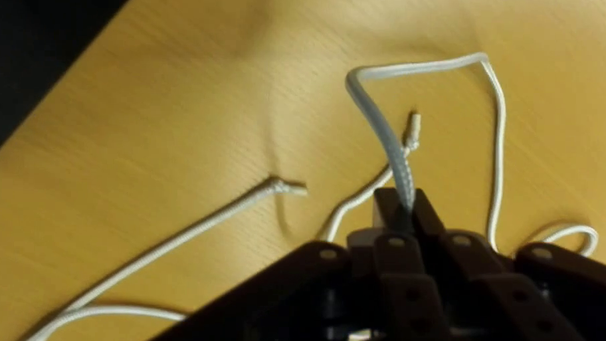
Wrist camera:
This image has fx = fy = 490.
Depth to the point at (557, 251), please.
120 millimetres
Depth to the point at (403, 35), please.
346 millimetres
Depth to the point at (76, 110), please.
333 millimetres
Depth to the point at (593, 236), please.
443 millimetres
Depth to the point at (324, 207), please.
391 millimetres
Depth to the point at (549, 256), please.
119 millimetres
